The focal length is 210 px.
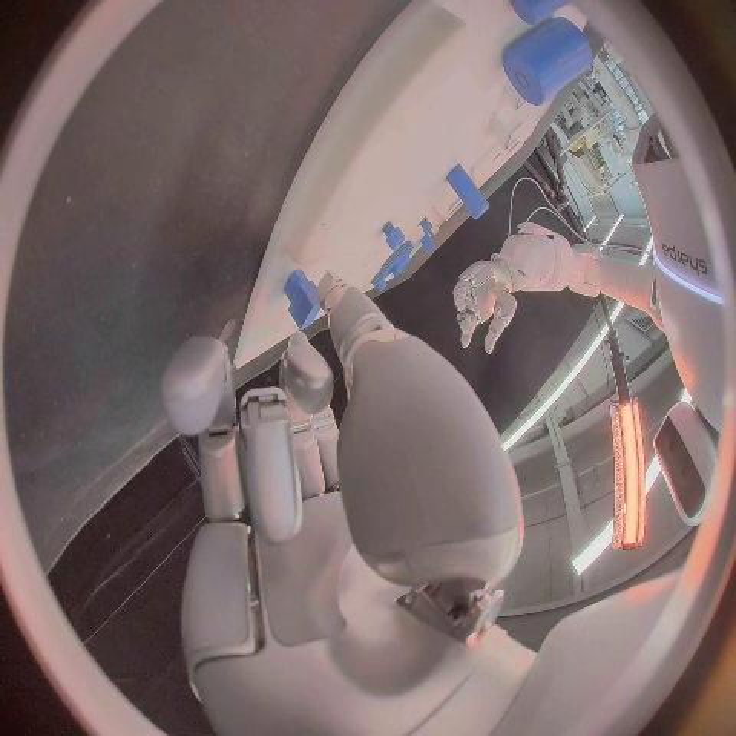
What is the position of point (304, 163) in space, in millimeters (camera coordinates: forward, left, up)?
(69, 24, 69)

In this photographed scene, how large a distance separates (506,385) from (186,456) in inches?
65.74

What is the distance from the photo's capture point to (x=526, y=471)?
2.106 metres

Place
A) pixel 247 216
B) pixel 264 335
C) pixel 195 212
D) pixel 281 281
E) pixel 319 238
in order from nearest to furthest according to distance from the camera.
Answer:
1. pixel 195 212
2. pixel 247 216
3. pixel 319 238
4. pixel 281 281
5. pixel 264 335

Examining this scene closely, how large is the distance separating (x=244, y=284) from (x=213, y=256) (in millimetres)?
33

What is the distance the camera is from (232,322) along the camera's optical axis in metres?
0.121

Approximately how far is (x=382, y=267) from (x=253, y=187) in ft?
0.824

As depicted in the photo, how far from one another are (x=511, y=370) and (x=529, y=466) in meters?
1.871

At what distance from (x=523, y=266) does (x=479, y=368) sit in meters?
1.017

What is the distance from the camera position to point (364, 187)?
3.31 inches

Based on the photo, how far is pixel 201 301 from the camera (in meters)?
0.084

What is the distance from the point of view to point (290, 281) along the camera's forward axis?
0.410 feet

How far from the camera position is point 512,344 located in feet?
3.721

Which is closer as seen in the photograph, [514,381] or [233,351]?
[233,351]

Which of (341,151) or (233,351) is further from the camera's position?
(233,351)

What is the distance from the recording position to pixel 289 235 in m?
0.090

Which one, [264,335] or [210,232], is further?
[264,335]

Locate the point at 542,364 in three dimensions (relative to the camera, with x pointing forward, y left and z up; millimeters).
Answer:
(1122, -1265, 16)

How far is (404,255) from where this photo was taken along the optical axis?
0.275m

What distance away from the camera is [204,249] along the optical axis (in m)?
0.065

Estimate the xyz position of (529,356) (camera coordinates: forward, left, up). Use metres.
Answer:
(1.130, -1.143, 0.057)

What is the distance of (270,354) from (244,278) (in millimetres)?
166

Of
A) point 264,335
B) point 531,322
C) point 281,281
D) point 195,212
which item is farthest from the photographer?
point 531,322
